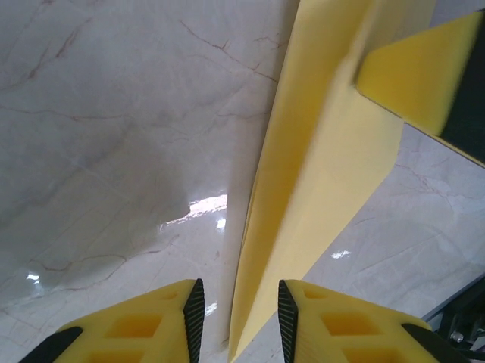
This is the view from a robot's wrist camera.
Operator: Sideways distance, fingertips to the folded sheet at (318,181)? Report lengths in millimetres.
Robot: 36 mm to the right
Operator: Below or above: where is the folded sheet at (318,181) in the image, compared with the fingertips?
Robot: above
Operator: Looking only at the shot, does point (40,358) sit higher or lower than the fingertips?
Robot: lower
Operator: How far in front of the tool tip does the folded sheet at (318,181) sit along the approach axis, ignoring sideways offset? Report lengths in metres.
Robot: roughly 0.055 m
